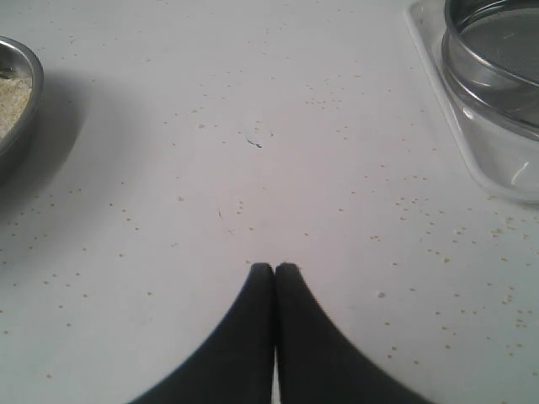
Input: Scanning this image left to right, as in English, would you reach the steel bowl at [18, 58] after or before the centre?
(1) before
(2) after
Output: (1) before
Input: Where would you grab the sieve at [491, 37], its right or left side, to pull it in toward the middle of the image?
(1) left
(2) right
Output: (1) left
